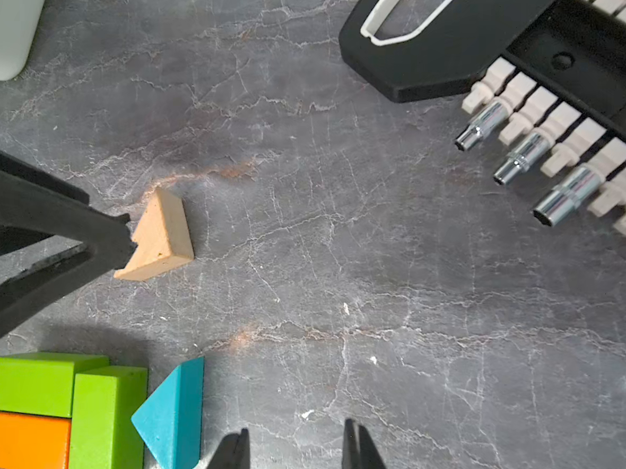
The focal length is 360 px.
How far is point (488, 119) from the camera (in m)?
0.181
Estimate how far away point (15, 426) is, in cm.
21.8
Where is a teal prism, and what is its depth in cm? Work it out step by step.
Location: (171, 422)
Endpoints: (131, 418), (202, 420)
Apparent span = sqrt((202 - 131)**2 + (420 - 418)**2) = 71 px
Actual span ~ 3.9 cm
Distance = focal length * actual span / apparent span = 360 * 3.9 / 71 = 19.8 cm
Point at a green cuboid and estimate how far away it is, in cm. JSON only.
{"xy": [107, 430], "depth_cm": 20.3}
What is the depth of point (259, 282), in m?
0.222
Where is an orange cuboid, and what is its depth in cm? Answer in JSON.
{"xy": [27, 443], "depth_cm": 21.4}
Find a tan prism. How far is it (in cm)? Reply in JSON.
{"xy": [161, 240], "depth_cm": 21.2}
